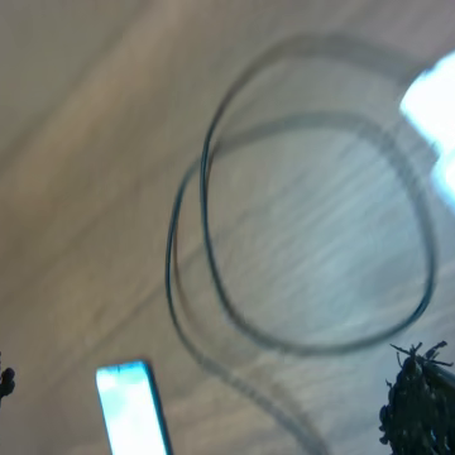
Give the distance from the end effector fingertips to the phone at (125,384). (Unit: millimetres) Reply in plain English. The phone at (125,384) lies roughly 367 mm from the fingertips.
